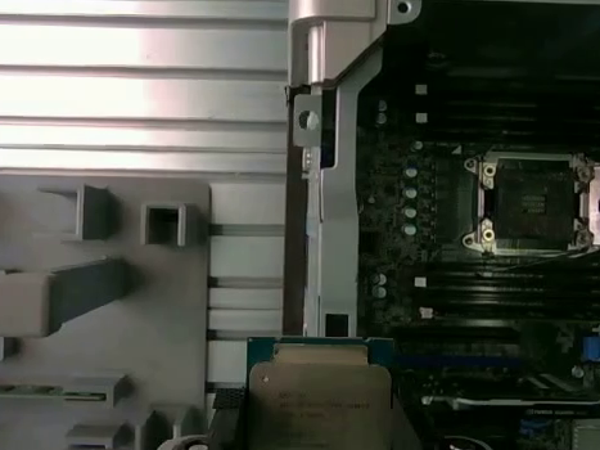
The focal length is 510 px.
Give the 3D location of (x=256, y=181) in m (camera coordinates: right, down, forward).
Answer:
(-0.034, -0.033, 0.390)

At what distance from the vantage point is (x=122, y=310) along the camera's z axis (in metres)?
0.380

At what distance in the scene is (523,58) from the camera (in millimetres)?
330

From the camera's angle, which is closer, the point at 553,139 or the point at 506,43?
the point at 506,43

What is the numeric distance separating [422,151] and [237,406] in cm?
27.3

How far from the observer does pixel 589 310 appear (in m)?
0.373

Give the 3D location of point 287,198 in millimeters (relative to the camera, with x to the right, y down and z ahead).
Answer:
(-10, -19, 373)

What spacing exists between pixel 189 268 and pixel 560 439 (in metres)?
0.299

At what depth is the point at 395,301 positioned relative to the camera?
0.371 m

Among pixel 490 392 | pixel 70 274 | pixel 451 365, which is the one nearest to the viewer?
pixel 70 274

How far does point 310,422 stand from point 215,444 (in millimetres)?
46

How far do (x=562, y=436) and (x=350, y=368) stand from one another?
1.002 feet

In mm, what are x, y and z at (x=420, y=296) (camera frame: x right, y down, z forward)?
(86, 51, 369)

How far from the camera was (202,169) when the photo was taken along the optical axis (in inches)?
15.28

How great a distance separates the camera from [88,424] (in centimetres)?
37.7

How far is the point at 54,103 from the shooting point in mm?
385

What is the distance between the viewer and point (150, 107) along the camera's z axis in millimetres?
387

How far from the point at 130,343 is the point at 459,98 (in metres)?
0.302

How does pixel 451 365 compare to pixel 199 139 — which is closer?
pixel 451 365

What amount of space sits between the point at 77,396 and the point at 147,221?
0.439 ft

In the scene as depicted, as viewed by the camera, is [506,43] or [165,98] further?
[165,98]

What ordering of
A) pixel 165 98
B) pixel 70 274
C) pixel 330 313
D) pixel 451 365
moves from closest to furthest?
pixel 330 313 → pixel 70 274 → pixel 451 365 → pixel 165 98

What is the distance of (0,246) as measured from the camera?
0.376m
